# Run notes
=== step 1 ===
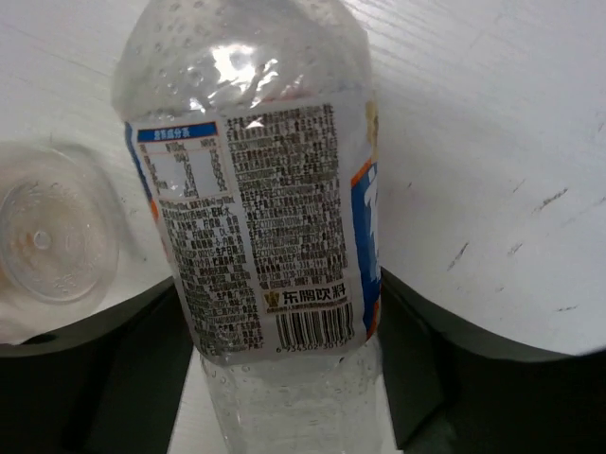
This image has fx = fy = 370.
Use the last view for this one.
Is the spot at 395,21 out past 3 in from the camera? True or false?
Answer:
true
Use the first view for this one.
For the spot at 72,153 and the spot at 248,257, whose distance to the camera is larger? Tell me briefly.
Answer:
the spot at 72,153
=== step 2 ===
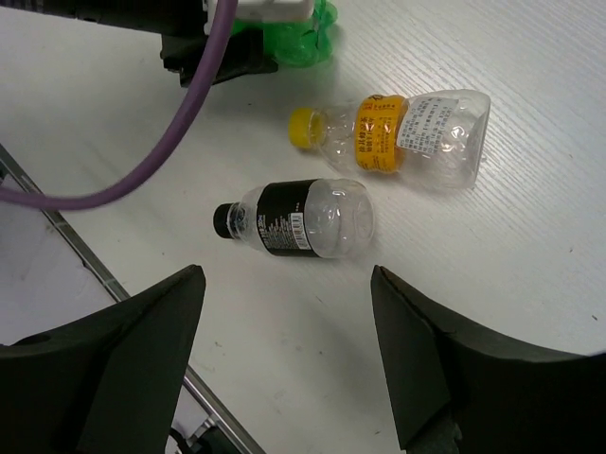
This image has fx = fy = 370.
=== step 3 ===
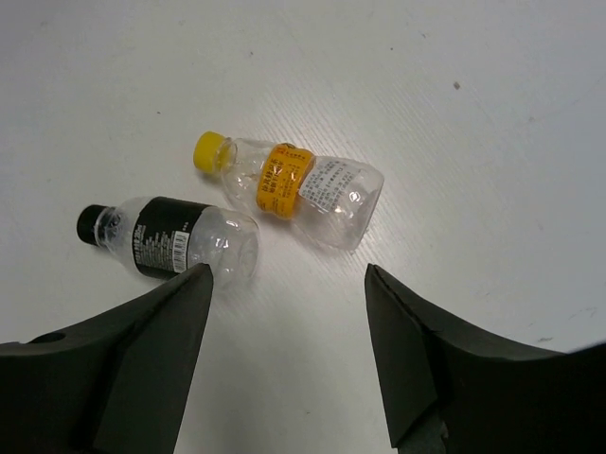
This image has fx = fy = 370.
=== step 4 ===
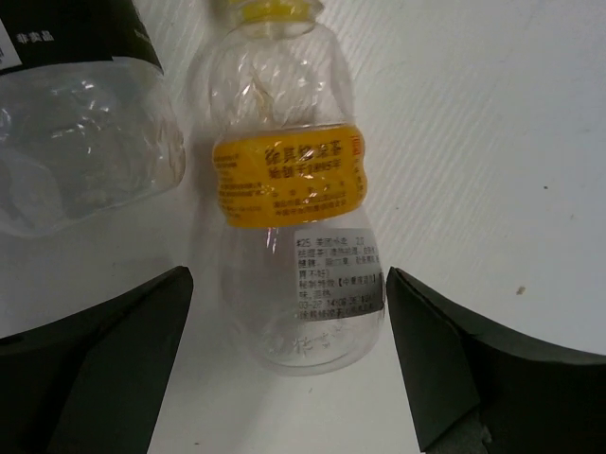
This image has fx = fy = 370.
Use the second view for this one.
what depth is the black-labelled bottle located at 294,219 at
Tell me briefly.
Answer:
The black-labelled bottle located at 294,219 sits about 10.5 in away.
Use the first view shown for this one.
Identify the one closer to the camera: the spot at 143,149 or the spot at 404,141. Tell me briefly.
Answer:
the spot at 143,149
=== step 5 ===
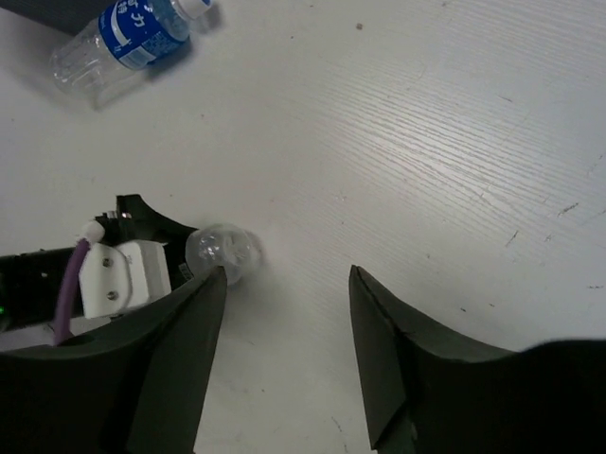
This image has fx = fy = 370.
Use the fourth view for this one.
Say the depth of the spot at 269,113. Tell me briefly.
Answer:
Maybe 4.9 in.
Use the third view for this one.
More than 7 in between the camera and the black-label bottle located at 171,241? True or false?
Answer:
true
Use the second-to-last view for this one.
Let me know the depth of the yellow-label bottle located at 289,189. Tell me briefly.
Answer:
Somewhere near 4.6 in.
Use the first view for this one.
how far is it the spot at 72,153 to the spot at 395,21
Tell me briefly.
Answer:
~5.2 in
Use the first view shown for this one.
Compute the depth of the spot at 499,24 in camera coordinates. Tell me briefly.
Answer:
About 5.0 in.
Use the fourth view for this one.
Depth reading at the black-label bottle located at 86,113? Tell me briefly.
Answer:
The camera is 3.4 in from the black-label bottle located at 86,113.
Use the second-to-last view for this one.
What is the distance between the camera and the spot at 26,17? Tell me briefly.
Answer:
The camera is 3.0 in from the spot at 26,17.
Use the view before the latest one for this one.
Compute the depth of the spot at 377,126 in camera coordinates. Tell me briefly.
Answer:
Looks like 6.9 in.
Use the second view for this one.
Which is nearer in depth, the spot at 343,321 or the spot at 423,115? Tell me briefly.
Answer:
The spot at 423,115, it seems.
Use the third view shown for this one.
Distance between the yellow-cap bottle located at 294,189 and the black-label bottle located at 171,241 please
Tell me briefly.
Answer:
About 3.6 in, straight-line.
